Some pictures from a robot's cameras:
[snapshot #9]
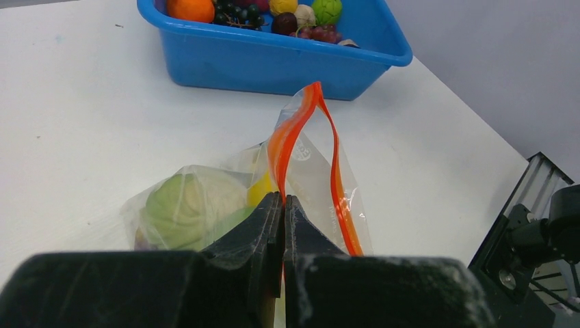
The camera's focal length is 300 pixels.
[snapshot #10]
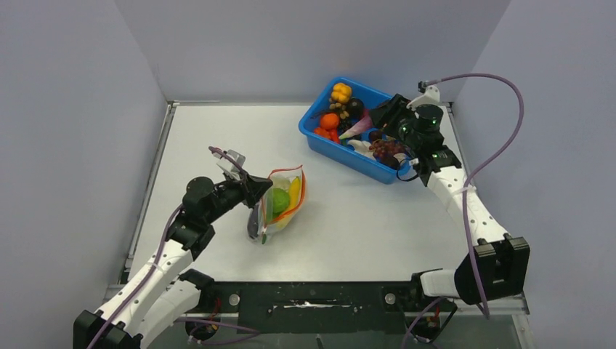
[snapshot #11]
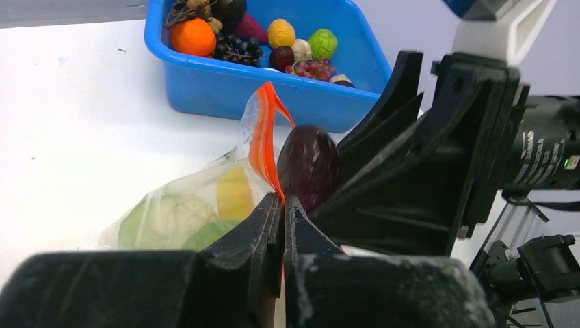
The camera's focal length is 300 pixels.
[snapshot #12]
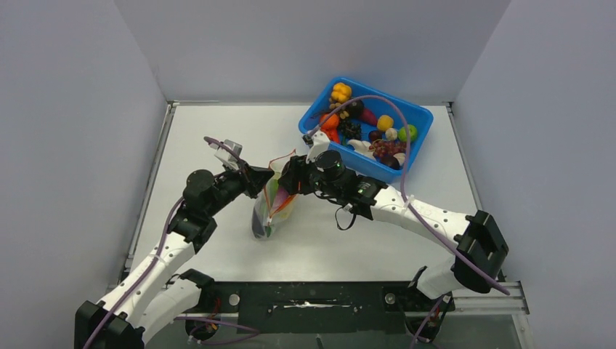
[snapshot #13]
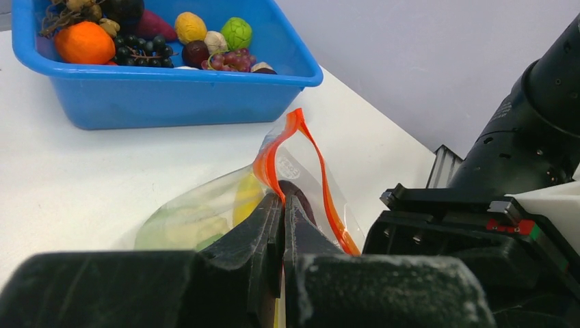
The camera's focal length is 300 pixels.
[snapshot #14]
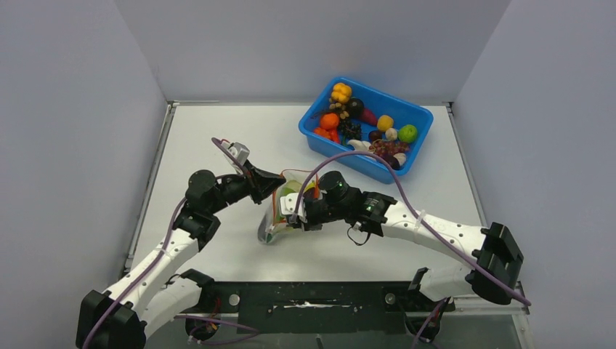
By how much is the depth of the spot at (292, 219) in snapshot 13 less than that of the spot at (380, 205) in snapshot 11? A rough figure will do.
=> 50 mm
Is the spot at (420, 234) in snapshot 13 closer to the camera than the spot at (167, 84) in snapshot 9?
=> Yes
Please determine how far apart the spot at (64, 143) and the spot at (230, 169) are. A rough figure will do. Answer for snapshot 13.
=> 216 mm
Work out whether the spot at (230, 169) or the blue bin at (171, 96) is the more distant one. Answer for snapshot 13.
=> The spot at (230, 169)
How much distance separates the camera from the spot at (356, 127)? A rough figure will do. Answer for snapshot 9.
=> 520 mm
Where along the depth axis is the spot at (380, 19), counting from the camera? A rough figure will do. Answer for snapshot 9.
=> 515 mm
